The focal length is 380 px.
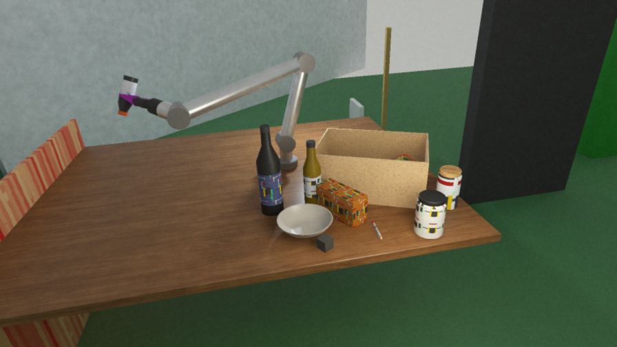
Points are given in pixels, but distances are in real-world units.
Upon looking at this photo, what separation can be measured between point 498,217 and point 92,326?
221.3 cm

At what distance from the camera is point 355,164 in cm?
123.2

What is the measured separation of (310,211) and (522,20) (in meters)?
1.58

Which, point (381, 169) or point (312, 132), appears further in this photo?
point (312, 132)

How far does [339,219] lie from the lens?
119.3 centimetres

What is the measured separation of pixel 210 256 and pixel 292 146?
598 millimetres

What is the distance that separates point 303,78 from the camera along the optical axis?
141.6 cm

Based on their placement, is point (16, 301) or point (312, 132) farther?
point (312, 132)

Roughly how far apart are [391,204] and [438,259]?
85.0 centimetres

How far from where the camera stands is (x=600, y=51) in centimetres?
209.1

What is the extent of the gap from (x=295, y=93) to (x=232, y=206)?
0.49m

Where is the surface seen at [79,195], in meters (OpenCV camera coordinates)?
(-0.872, 0.083, 1.429)

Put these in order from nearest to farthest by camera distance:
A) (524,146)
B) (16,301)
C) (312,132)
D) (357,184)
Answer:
(16,301) < (357,184) < (312,132) < (524,146)

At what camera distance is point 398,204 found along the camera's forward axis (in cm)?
125.6

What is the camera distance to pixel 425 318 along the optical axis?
5.268 ft

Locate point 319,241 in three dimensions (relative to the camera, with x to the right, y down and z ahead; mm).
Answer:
(32, 192, 1061)

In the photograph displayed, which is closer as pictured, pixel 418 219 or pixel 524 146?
pixel 418 219

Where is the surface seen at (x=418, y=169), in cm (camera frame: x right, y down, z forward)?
(34.6, -1.2, 118.1)

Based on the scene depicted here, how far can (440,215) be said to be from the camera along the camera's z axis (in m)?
1.05

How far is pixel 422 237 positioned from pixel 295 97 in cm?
70.1

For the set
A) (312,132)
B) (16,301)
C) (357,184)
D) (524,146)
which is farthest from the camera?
(524,146)

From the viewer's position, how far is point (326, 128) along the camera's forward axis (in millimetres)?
1971

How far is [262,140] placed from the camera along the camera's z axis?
114.9cm
